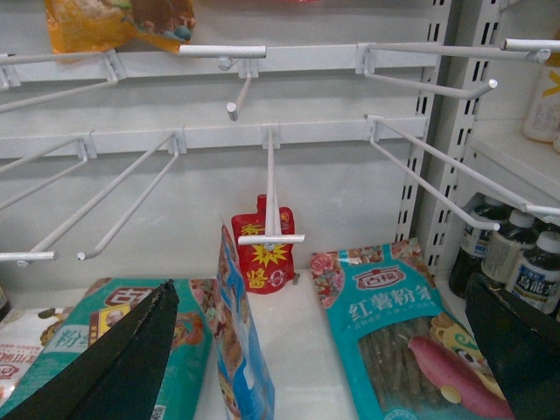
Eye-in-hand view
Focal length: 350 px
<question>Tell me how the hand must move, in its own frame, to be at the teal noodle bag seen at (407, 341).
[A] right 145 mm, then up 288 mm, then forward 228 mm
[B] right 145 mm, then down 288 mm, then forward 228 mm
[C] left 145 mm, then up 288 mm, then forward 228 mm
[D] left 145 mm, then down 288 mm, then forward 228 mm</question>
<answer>B</answer>
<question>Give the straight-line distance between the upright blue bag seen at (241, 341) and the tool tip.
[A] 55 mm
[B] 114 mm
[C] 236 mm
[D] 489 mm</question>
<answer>C</answer>
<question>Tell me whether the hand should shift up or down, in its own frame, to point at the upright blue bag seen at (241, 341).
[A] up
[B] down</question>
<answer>B</answer>
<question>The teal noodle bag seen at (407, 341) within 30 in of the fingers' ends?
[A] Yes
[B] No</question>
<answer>A</answer>
